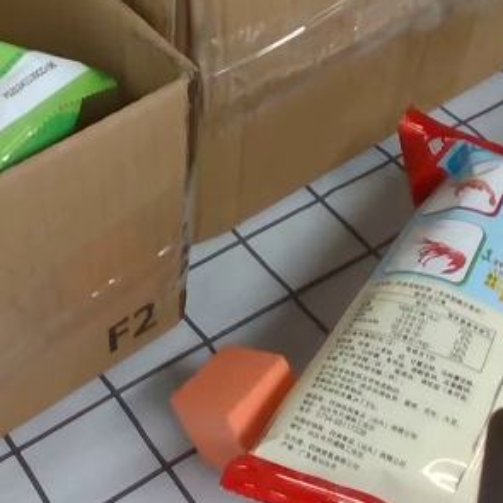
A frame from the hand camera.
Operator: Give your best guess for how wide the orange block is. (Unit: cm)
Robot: Around 5.0 centimeters, I'd say.
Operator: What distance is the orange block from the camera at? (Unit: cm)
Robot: It's 40.2 centimeters away.
